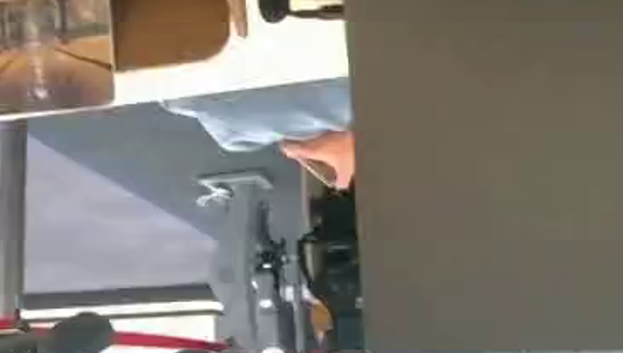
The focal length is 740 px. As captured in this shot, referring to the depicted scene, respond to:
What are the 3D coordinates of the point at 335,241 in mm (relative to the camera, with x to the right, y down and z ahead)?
(61, 192, 2213)

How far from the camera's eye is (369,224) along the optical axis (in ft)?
1.031

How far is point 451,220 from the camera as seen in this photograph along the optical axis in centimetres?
31.2

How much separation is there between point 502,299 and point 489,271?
12 mm

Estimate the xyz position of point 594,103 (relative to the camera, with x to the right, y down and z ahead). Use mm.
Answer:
(120, -32, 339)

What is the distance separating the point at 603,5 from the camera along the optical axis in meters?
0.370

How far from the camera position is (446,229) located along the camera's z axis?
31.0cm

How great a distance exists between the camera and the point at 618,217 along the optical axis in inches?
12.04

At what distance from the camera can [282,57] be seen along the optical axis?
57.6cm

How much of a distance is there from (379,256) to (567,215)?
0.247ft

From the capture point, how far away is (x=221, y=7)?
0.817 feet

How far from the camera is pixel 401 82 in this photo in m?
0.357

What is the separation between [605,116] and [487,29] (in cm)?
7.1

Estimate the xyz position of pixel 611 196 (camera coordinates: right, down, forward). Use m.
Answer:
(0.117, 0.008, 0.312)

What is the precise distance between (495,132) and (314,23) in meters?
0.222

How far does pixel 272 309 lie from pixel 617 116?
194.1cm

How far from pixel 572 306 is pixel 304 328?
206.1cm

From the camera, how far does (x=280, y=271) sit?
2291 mm
